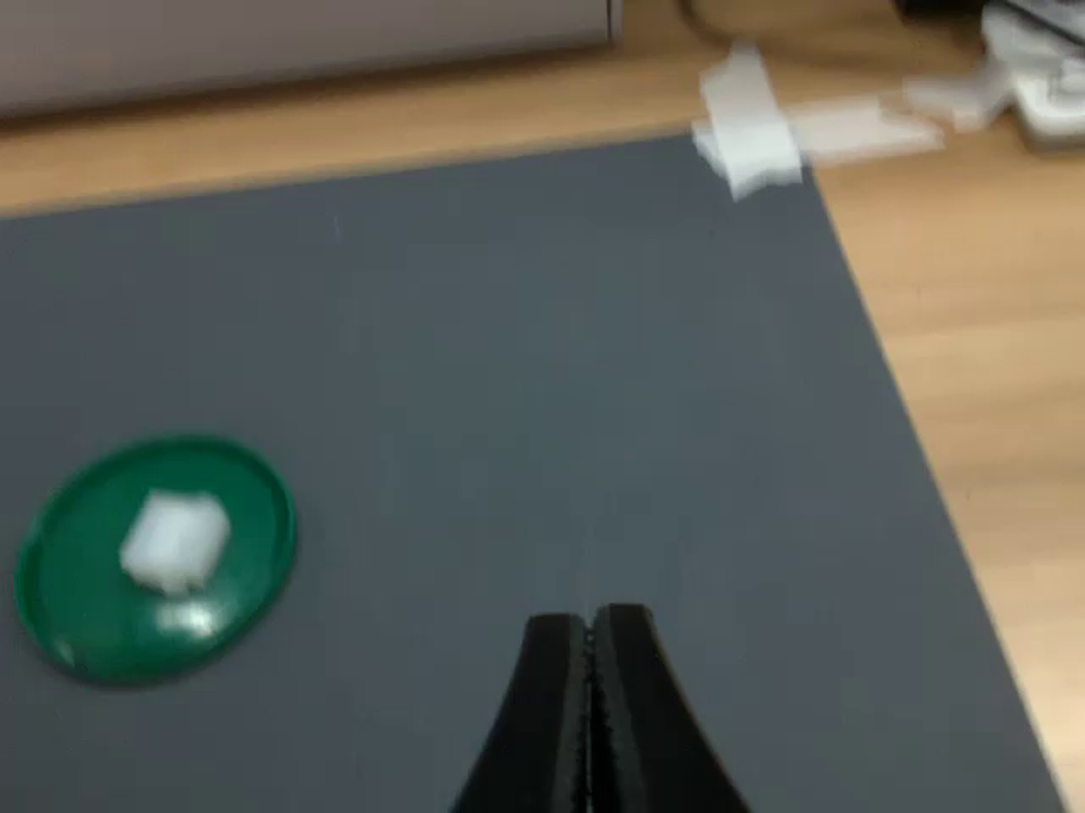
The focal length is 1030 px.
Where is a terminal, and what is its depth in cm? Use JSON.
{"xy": [173, 542], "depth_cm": 31.6}
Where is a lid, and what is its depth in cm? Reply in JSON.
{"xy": [100, 619], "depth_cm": 31.9}
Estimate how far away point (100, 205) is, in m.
0.439
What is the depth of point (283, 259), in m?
0.409
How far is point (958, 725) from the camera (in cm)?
28.1
